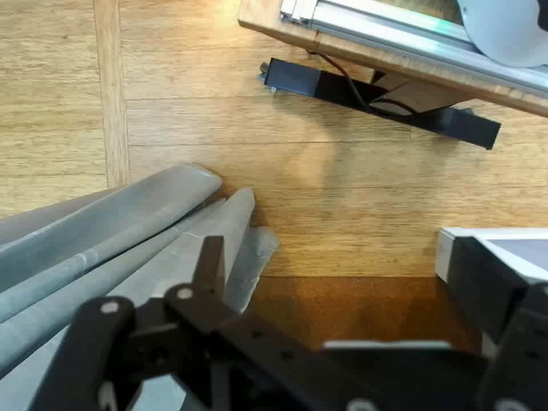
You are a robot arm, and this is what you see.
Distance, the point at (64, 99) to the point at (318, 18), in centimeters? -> I'd say 101.2 cm.
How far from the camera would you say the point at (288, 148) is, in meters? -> Around 1.209 m.
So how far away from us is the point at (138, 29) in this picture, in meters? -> It's 1.171 m away.
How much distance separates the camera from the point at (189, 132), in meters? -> The point at (189, 132) sits about 1.209 m away.
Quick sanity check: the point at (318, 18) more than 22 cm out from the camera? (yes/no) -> Yes
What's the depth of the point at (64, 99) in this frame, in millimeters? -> Looks like 1205 mm.
